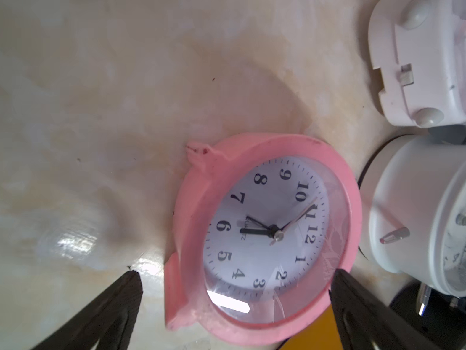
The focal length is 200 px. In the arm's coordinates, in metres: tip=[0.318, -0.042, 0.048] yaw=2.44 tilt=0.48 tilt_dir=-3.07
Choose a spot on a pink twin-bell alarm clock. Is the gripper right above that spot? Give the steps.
Pink twin-bell alarm clock: at (266, 234)
Where the gripper would land: (213, 246)
Offset right in the picture ≈ 0.020 m
Offset up in the picture ≈ 0.018 m
Picture right, in the arm's axes = (cos(yaw), sin(yaw)) = (cos(2.44), sin(2.44)) = (-0.764, 0.645)
Picture up, in the arm's axes = (-sin(yaw), cos(yaw)) = (-0.645, -0.764)
Move = offset right × picture right + offset up × picture up = 0.020 × (-0.764, 0.645) + 0.018 × (-0.645, -0.764) = (-0.027, -0.001) m
New position = tip + move = (0.318, -0.042) + (-0.027, -0.001) = (0.291, -0.043) m
Distance to move = √((-0.027)² + (-0.001)²) = 0.027 m
Lined up (within 0.02 m)? 0.027 ≥ 0.02, so no
